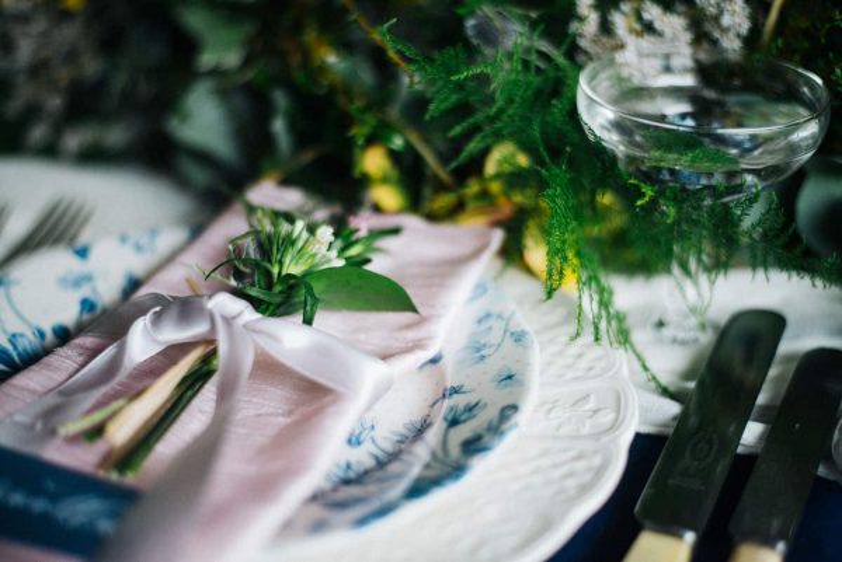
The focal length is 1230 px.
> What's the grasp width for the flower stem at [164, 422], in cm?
0.4
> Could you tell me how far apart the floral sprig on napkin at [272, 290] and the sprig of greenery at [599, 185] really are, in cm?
13.6
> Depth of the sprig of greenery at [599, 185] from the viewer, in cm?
48.0
